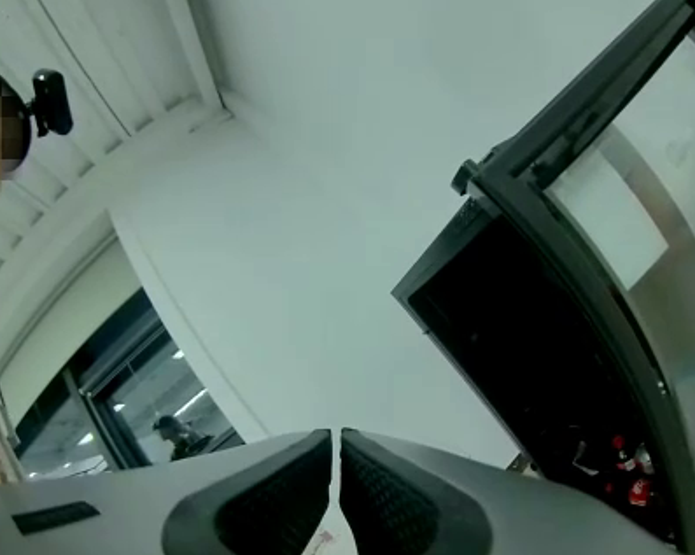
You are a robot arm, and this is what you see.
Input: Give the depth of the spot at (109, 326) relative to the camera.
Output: 48.5 in
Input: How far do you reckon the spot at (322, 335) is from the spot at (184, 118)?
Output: 63.6 in
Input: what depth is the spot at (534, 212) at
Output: 6.2 in
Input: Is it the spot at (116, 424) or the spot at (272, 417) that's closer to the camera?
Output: the spot at (272, 417)
